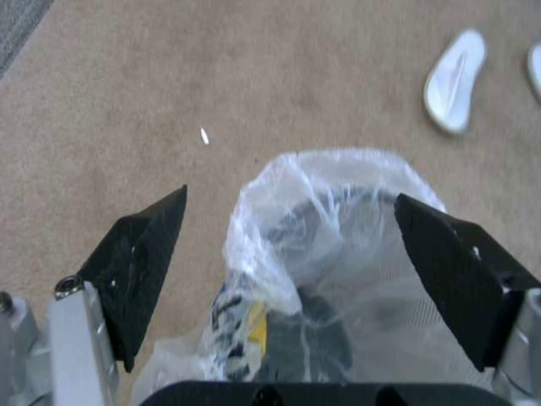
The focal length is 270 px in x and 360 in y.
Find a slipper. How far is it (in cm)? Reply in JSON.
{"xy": [449, 83], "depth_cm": 61.3}
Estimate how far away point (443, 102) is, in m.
0.60
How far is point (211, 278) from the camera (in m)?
0.46
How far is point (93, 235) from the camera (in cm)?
44.0
